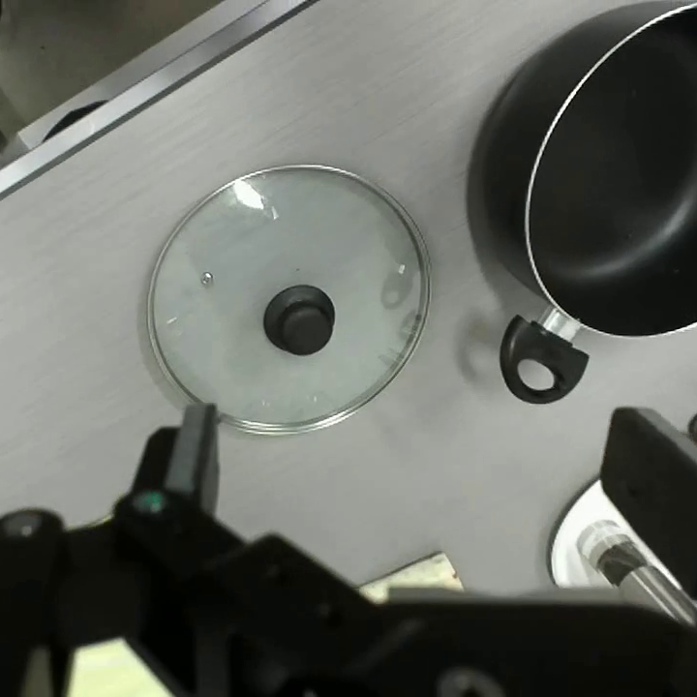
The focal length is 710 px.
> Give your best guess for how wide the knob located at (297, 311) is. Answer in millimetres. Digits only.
59
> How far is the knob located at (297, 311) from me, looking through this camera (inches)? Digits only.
23.4
